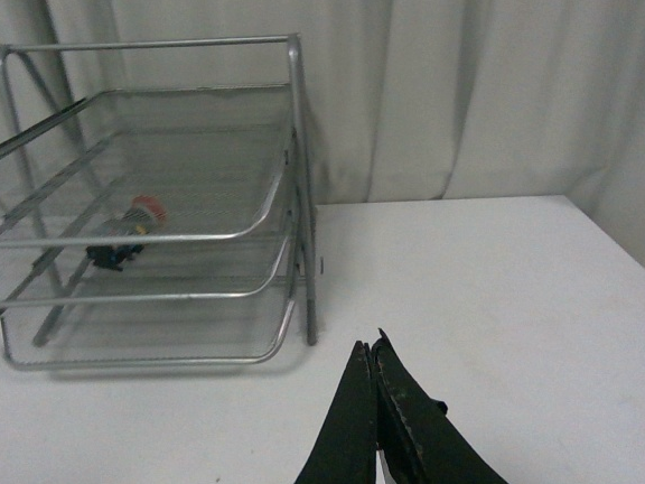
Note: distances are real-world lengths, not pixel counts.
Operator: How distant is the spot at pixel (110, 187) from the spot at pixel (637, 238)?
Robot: 69.2cm
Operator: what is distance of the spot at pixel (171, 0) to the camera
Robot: 50.7cm
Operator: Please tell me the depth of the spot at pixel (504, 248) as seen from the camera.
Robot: 57.3cm
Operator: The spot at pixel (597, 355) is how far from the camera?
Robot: 42.0cm
